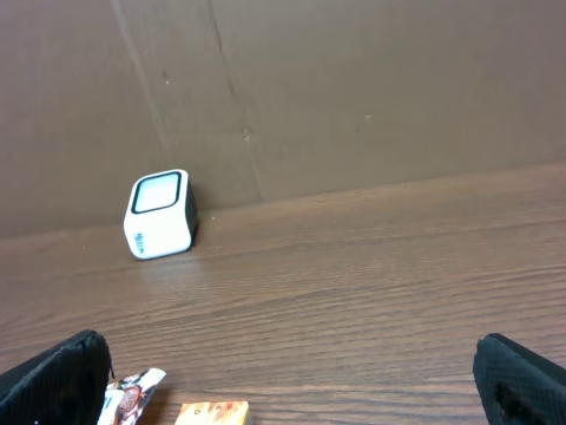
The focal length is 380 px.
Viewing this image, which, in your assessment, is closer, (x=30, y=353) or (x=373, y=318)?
(x=373, y=318)

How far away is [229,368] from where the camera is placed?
1.116 feet

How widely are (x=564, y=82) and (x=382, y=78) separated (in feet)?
0.812

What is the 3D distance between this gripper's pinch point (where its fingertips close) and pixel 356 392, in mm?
226

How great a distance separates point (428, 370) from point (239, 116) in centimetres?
45.1

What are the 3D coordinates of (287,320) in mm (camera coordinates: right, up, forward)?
(5, -107, 381)

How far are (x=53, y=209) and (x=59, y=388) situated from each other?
772 millimetres

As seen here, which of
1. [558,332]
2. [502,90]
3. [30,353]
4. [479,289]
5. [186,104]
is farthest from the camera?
[186,104]

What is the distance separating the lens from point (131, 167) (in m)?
0.673

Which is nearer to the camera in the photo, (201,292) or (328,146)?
(201,292)

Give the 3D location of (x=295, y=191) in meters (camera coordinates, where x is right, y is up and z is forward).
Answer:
(0.022, 0.035, 0.648)

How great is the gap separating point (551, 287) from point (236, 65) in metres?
0.483

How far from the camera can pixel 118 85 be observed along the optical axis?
2.001 feet

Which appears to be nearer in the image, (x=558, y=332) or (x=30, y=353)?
(x=558, y=332)

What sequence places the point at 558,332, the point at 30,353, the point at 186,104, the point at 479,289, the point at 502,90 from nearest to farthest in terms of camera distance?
1. the point at 558,332
2. the point at 479,289
3. the point at 30,353
4. the point at 502,90
5. the point at 186,104

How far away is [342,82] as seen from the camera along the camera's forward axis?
1.825ft

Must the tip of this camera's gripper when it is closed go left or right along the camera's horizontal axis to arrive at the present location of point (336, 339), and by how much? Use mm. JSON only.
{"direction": "right", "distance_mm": 46}

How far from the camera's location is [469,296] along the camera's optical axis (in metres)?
0.352

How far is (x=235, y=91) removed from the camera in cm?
58.7

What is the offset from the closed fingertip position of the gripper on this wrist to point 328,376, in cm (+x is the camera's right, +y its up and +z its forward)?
(3.4, -9.8, 21.5)

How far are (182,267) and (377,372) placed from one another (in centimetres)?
30.8

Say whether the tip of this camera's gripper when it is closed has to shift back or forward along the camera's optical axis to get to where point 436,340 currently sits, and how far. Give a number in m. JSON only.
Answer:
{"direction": "forward", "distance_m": 0.221}

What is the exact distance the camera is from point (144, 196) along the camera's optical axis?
0.579m

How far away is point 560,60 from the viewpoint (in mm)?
500

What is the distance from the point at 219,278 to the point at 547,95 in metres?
0.515

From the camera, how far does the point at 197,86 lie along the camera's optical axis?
1.944ft

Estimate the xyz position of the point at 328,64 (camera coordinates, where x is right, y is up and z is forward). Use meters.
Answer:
(0.066, 0.214, 0.548)
